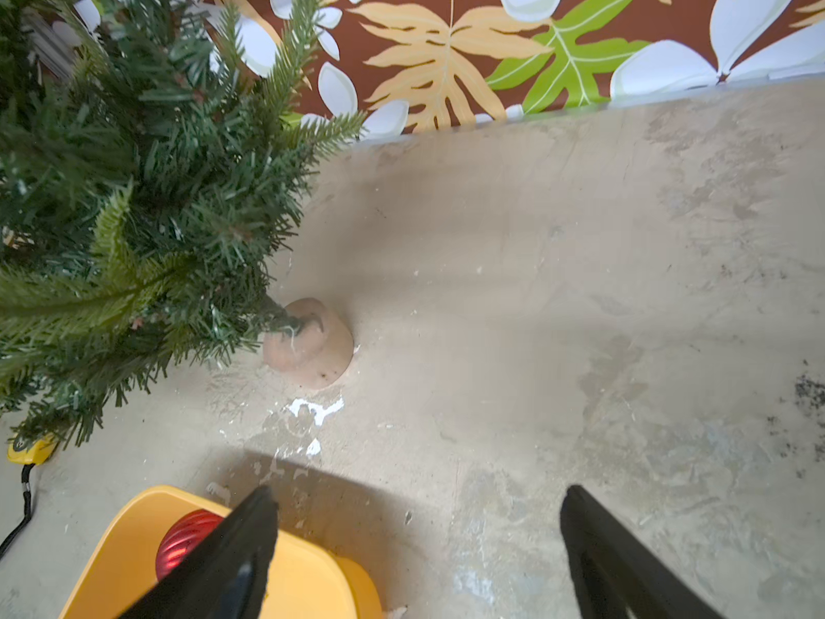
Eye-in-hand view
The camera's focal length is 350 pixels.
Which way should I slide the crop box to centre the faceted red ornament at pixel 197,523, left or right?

left

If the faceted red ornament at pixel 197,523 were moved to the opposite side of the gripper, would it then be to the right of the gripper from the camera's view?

yes

